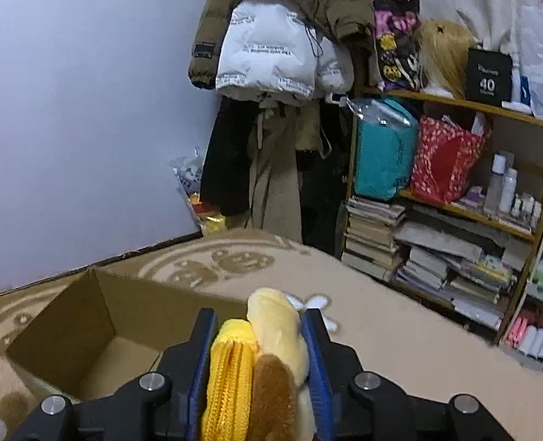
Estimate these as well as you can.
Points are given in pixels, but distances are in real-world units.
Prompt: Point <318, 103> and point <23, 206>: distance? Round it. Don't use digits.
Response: one hundred fifteen centimetres

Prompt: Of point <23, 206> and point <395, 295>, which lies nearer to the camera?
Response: point <395, 295>

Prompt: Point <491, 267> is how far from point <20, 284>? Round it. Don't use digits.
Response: one hundred seventy centimetres

